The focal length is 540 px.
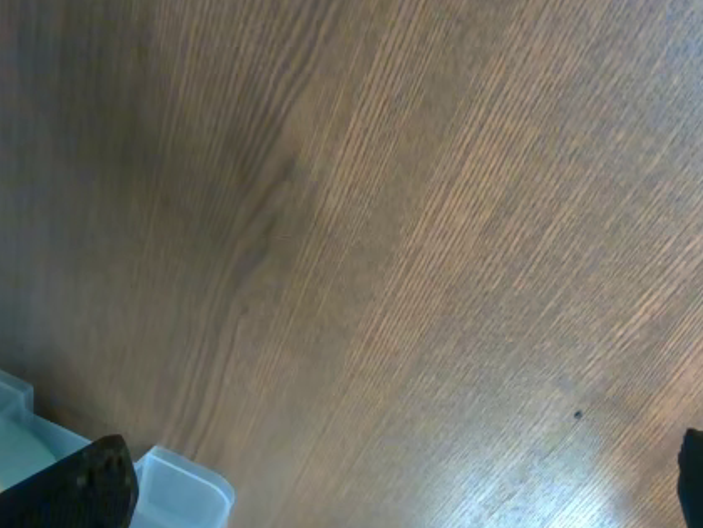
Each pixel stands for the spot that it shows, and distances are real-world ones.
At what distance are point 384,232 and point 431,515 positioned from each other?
0.654 ft

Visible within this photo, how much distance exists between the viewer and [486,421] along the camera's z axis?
30.8 cm

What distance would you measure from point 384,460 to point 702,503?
0.924ft

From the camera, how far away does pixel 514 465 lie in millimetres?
315

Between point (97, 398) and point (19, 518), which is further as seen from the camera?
point (97, 398)

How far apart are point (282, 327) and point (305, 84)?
0.462ft

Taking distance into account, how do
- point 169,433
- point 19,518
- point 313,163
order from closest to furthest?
point 19,518 → point 313,163 → point 169,433

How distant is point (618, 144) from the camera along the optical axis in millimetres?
226

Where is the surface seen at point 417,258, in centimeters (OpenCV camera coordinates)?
(3.5, -0.3, 27.9)

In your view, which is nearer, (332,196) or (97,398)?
(332,196)

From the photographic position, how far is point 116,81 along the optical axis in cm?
29.4

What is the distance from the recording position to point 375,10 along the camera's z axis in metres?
0.237

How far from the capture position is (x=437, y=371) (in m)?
0.304

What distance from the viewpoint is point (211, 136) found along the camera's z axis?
0.289 metres

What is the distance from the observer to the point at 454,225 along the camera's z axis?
26.6 centimetres

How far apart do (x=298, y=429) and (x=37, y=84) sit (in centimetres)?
25.3

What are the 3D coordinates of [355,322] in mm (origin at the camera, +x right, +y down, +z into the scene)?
(3, 33, 309)

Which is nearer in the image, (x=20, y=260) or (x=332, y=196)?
(x=332, y=196)

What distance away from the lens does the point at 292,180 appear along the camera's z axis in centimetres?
28.4

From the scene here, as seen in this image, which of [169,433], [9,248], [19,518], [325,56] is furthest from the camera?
[169,433]

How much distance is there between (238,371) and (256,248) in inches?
3.55

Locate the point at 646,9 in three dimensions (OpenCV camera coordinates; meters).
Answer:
(0.116, -0.100, 0.203)

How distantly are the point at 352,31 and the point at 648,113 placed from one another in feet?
0.436
